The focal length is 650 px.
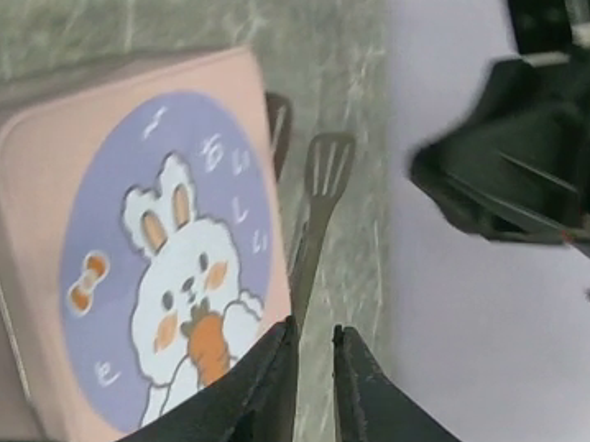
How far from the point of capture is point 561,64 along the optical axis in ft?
1.073

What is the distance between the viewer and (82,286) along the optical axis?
250 millimetres

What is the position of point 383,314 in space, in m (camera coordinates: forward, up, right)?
(0.734, -0.108, 0.103)

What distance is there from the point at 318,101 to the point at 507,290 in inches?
13.91

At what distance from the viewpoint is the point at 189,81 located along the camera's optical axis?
0.980 ft

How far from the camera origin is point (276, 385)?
0.109 m

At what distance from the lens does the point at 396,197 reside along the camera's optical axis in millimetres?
743

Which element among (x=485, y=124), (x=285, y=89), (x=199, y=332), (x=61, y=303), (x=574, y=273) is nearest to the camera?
(x=61, y=303)

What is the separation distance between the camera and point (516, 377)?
0.766 meters

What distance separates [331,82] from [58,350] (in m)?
0.392

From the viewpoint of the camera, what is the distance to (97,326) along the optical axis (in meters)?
0.257

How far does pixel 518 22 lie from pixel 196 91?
196 mm

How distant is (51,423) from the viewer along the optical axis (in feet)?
0.808

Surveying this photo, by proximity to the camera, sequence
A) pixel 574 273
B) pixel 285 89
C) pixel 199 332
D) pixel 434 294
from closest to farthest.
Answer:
1. pixel 199 332
2. pixel 285 89
3. pixel 574 273
4. pixel 434 294

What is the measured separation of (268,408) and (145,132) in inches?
7.73

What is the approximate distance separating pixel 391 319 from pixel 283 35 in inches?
15.28

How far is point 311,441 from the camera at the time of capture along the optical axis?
58.5 centimetres

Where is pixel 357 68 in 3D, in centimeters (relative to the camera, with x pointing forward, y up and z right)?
(62.2, 14.5, 6.1)

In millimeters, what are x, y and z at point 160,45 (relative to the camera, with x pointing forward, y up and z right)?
(378, 99, -76)

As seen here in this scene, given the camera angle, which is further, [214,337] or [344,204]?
[344,204]

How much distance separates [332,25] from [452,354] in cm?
44.4

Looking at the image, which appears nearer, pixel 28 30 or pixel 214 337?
pixel 28 30

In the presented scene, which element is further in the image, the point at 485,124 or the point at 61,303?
the point at 485,124
